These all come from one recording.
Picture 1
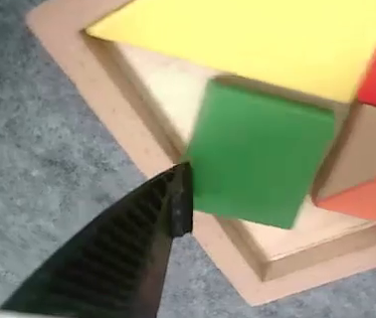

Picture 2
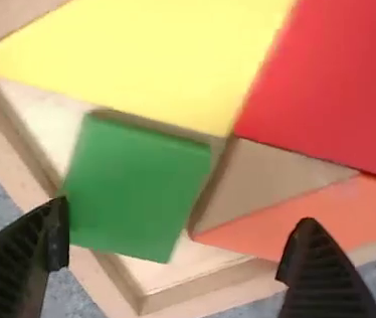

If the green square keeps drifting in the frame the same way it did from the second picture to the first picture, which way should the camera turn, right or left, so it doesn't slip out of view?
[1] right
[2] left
[1]
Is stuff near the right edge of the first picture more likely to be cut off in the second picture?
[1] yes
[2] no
[2]
